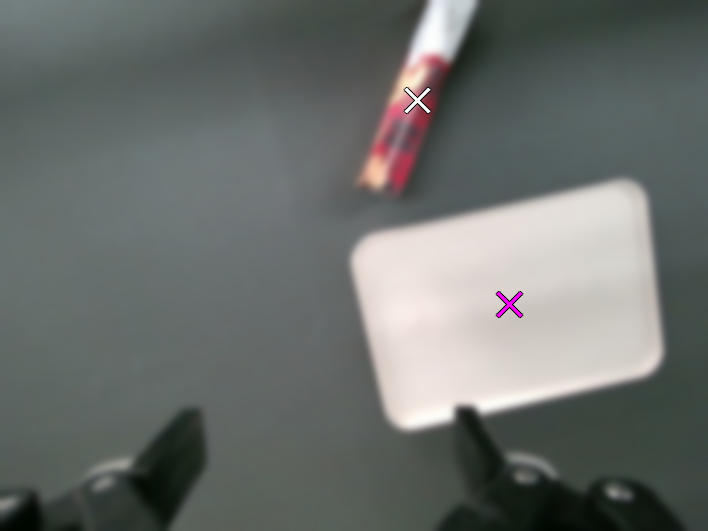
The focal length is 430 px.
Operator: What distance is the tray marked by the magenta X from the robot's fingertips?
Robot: Approx. 17.5 inches.
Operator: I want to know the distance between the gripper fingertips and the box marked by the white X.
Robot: Approx. 14.1 inches.
